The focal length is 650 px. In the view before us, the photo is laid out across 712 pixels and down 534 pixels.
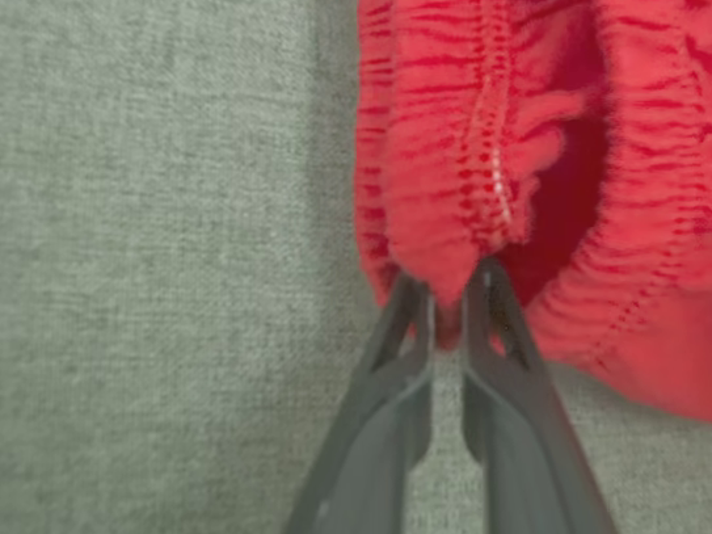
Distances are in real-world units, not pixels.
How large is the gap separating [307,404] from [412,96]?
0.049 m

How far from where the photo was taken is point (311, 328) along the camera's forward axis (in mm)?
103

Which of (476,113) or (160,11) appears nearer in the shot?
(476,113)

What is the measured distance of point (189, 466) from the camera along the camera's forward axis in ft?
0.312

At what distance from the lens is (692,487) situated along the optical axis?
125mm

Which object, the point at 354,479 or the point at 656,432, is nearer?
the point at 354,479

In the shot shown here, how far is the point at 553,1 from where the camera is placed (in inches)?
3.47

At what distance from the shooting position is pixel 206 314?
100 millimetres

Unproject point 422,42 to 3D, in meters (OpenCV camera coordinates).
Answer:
(0.009, -0.032, 0.088)

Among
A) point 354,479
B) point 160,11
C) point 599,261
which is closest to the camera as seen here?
point 354,479

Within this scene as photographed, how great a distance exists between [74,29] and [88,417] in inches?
2.33

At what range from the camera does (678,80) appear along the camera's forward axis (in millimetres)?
80

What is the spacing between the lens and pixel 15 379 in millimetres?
91

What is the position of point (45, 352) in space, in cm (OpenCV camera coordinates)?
(-4.2, 1.1, 9.3)

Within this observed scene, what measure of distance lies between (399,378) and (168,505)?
4.1cm

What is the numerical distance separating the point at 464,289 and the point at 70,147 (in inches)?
2.43

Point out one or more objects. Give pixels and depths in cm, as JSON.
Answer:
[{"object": "gathered elastic waistband", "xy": [468, 83], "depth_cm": 8.7}]

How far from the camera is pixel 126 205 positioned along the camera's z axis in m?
0.099
